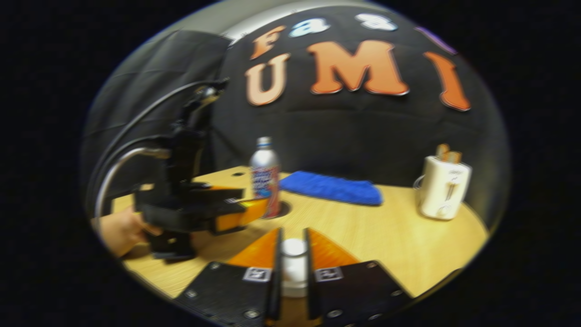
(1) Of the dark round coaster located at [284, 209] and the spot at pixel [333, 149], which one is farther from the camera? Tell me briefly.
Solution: I'd go with the spot at pixel [333, 149].
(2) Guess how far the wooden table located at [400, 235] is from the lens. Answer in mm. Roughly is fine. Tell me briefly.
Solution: About 208 mm.
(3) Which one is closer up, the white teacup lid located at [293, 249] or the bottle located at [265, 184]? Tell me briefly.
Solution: Pretty sure it's the white teacup lid.
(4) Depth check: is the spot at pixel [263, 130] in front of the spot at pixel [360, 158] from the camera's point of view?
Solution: Nope.
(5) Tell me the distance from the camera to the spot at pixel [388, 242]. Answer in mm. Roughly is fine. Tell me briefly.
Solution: It's 200 mm away.
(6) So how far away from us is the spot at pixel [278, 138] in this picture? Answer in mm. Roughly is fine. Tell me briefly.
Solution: The spot at pixel [278, 138] sits about 670 mm away.
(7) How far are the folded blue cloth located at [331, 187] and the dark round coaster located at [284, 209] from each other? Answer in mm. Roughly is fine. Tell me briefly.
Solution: About 187 mm apart.
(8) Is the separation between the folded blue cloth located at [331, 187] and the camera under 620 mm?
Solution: Yep.
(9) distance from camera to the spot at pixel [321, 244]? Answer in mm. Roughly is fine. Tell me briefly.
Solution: I'd say 111 mm.
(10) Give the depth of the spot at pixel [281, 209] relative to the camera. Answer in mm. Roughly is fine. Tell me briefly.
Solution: 371 mm.
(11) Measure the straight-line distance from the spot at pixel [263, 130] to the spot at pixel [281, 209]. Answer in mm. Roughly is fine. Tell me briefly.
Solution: It comes to 497 mm.
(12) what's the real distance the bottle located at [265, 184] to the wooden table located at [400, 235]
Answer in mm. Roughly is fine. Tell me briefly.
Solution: It's about 320 mm.
